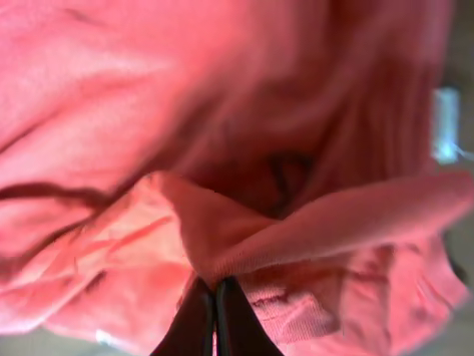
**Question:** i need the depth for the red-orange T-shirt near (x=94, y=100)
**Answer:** approximately 172 mm

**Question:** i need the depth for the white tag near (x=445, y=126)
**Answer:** approximately 146 mm

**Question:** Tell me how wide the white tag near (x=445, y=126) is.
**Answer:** approximately 11 mm

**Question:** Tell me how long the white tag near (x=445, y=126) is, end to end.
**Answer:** approximately 35 mm

